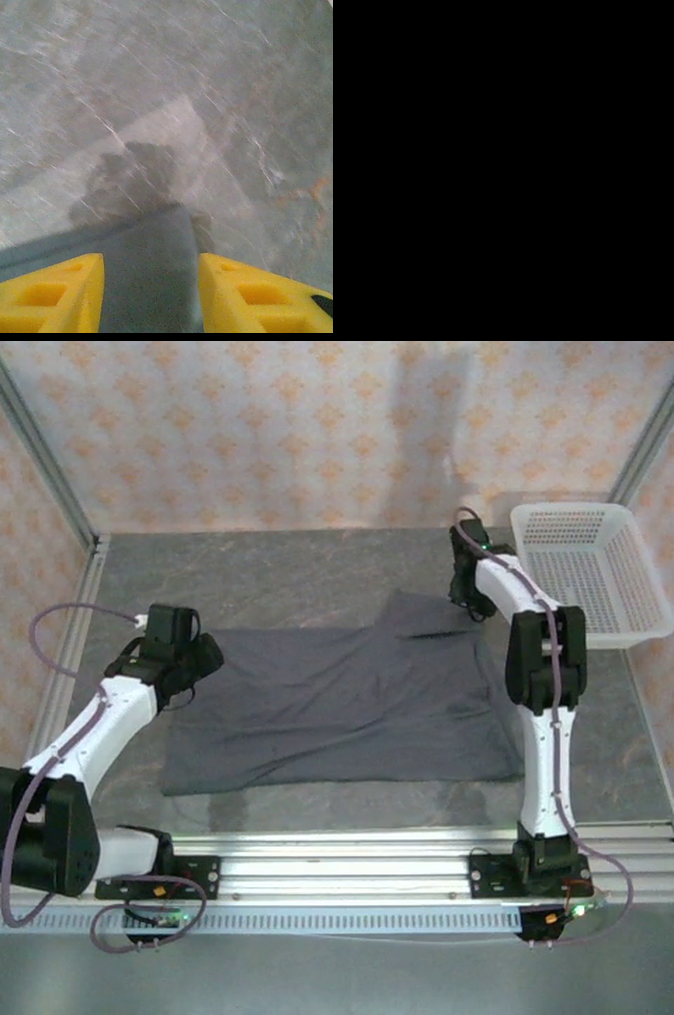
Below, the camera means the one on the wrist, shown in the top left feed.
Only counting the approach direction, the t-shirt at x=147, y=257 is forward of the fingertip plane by 1.7 cm.
